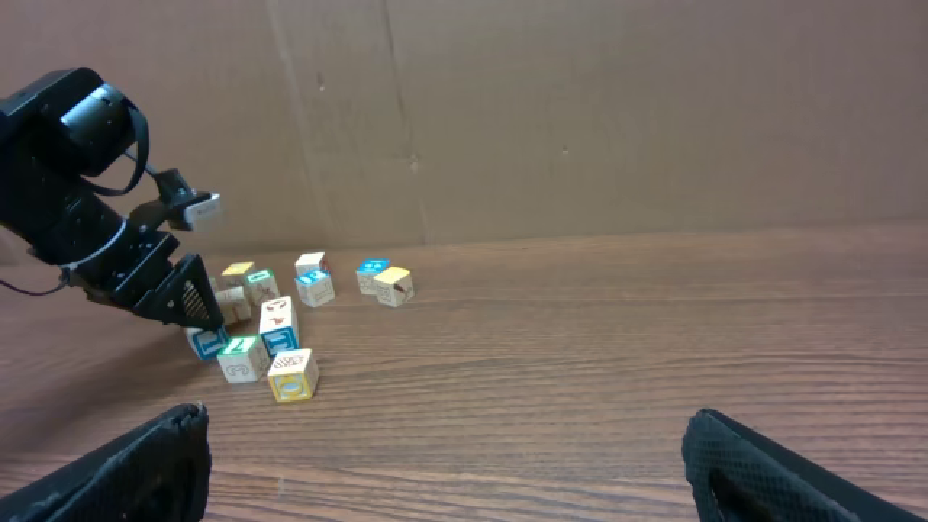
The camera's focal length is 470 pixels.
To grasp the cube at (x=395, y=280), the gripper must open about four centimetres.
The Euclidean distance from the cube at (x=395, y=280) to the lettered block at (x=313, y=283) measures ten centimetres.
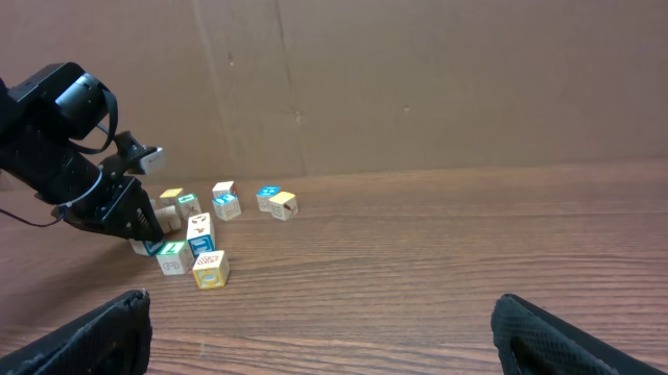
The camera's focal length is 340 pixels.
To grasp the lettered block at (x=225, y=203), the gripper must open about four centimetres.
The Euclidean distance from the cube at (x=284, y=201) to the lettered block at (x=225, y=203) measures ten centimetres.
